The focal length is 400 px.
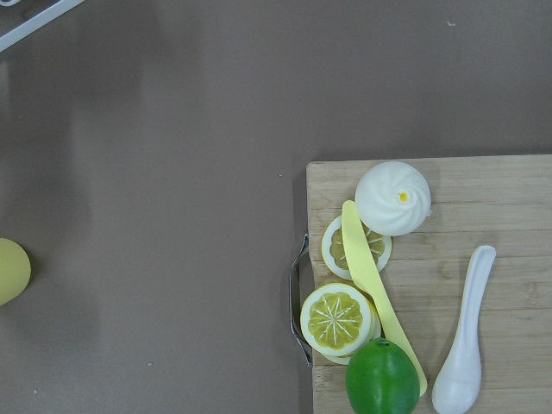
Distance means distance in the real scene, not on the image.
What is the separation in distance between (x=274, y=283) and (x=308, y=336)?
5.7 cm

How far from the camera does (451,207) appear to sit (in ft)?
1.12

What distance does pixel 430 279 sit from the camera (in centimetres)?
34.1

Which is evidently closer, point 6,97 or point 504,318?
point 504,318

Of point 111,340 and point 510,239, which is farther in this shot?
point 111,340

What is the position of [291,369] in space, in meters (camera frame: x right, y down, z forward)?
(0.013, 0.143, 0.358)

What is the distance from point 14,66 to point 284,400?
1.283 ft

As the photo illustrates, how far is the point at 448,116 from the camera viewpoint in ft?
1.17

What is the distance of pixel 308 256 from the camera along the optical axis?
357mm

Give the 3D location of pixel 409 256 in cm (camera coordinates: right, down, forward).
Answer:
(11.3, 4.0, 34.2)

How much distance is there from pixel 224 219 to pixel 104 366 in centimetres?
17.2

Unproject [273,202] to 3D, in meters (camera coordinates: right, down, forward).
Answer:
(-0.002, -0.006, 0.360)

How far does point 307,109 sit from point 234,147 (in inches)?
2.90

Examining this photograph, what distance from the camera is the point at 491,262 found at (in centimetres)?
33.1

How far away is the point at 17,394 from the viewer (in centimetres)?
36.5

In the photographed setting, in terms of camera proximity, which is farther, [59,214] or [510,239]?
[59,214]

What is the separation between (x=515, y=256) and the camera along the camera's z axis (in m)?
0.34

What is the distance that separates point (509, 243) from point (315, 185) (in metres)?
0.17

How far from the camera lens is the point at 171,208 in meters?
0.36

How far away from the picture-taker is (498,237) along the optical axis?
34.0 cm
